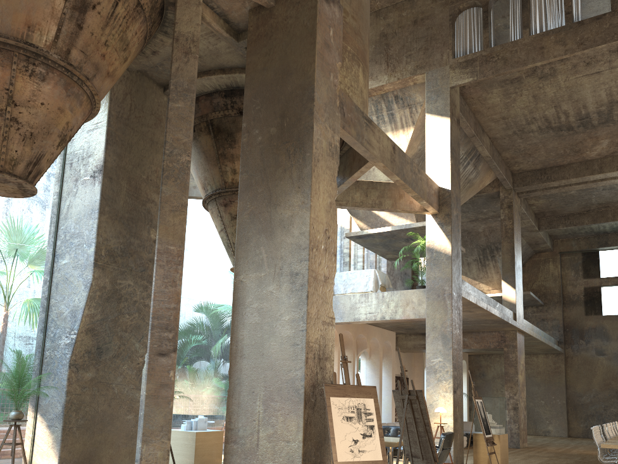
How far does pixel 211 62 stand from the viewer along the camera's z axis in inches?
355

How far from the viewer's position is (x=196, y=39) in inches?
291

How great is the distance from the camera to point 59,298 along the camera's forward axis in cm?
822

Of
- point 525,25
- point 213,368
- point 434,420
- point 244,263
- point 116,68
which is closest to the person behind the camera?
point 244,263

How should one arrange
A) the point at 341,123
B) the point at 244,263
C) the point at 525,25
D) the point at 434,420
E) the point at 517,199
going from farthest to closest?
the point at 517,199
the point at 525,25
the point at 434,420
the point at 341,123
the point at 244,263

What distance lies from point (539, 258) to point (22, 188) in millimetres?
25552

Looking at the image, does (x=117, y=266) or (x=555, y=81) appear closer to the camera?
(x=117, y=266)

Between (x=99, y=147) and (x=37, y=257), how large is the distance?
35.3m

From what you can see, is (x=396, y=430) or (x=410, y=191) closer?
(x=396, y=430)

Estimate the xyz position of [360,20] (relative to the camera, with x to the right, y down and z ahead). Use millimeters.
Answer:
(925, -3769, 10610)

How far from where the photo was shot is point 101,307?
8066 millimetres

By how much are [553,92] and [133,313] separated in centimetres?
1206

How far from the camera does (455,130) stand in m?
13.8

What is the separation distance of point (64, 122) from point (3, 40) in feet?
3.25

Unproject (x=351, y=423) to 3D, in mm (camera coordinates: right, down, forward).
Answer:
(446, 1997, 5632)

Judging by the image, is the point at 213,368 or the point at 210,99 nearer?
the point at 210,99

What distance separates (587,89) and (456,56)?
359cm

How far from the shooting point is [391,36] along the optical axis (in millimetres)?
15118

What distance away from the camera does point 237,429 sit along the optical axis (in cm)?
615

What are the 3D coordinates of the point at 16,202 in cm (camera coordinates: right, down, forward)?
(-2189, -212, 4232)

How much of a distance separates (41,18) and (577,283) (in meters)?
26.0

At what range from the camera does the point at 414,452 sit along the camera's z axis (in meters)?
7.32

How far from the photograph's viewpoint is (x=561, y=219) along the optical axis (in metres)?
23.8
